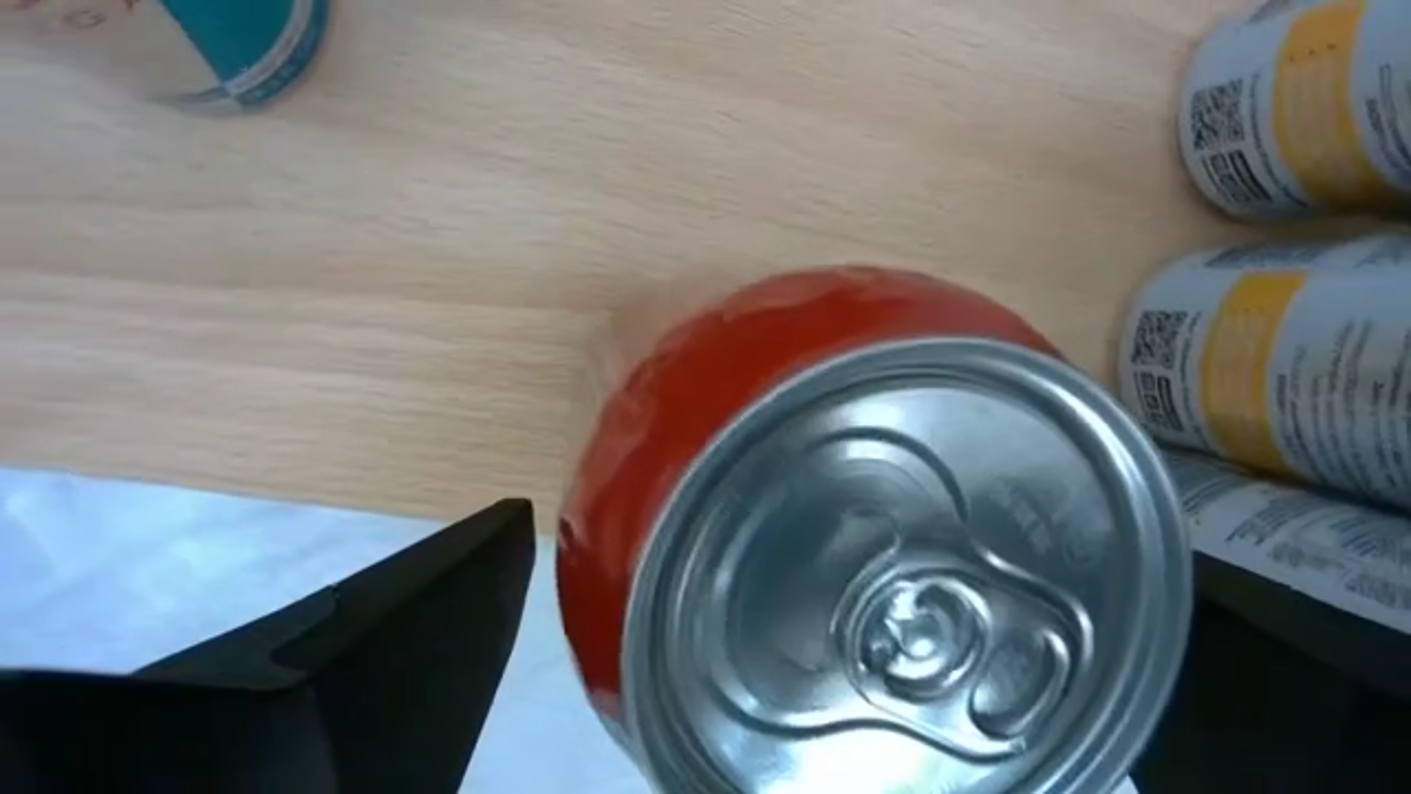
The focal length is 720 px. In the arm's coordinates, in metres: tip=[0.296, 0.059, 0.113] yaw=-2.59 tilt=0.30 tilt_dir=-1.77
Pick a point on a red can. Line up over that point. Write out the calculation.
Red can: pixel (885, 576)
Spot straight below the gripper: (777, 528)
Offset right in the picture: about -0.002 m
Offset up in the picture: about 0.008 m, ignoring height (the point only appears below the landing spot because of the viewpoint)
Picture right, in the arm's axes = (cos(yaw), sin(yaw)) = (cos(-2.59), sin(-2.59)) = (-0.852, -0.524)
Picture up, in the arm's axes = (-sin(yaw), cos(yaw)) = (0.524, -0.852)
Move = offset right * picture right + offset up * picture up = -0.002 * (-0.852, -0.524) + 0.008 * (0.524, -0.852) = (0.006, -0.006) m
Goal = tip + move = (0.296, 0.059) + (0.006, -0.006) = (0.302, 0.053) m
Distance to move = sqrt(0.006^2 + (-0.006)^2) = 0.008 m
Lined up already (within 0.02 m)? 0.008 < 0.02, so yes
